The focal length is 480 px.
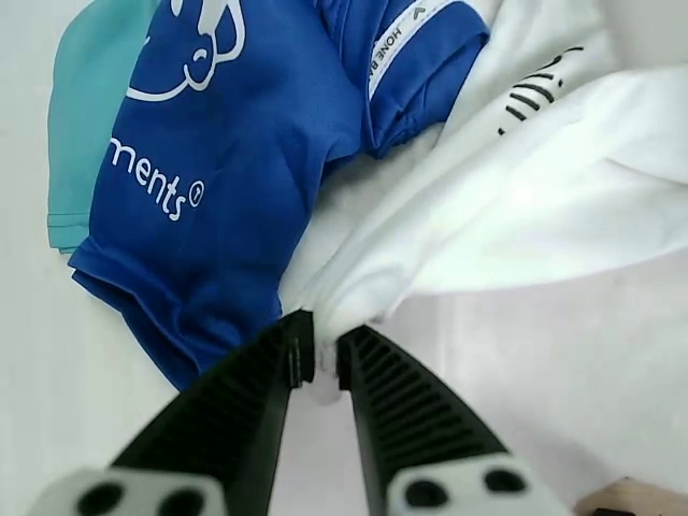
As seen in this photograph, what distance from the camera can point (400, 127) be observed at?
207mm

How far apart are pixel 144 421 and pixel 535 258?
242 millimetres

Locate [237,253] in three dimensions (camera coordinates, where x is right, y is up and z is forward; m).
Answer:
(-0.046, 0.002, 0.208)

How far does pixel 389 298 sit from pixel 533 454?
111 millimetres

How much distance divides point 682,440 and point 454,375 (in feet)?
0.29

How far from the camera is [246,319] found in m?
0.23

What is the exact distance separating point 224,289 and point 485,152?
0.409 ft

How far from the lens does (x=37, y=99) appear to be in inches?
12.84

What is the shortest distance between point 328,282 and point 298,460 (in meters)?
0.14

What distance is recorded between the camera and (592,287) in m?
0.20

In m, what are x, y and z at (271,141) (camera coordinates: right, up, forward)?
(-0.028, 0.045, 0.188)

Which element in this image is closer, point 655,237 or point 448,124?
point 655,237

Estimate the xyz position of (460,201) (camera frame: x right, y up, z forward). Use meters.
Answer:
(0.037, 0.018, 0.157)

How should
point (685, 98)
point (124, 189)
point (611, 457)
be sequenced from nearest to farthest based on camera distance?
1. point (685, 98)
2. point (611, 457)
3. point (124, 189)

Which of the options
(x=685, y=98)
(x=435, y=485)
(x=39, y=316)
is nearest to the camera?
(x=435, y=485)

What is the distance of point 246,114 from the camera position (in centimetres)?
19.4

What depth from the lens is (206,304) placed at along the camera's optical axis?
22.4 cm

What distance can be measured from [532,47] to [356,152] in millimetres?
84

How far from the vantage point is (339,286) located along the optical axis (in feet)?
0.49

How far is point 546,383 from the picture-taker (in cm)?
20.4

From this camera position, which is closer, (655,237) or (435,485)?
(435,485)

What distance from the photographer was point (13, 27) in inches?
13.18

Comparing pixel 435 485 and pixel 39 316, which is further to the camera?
pixel 39 316
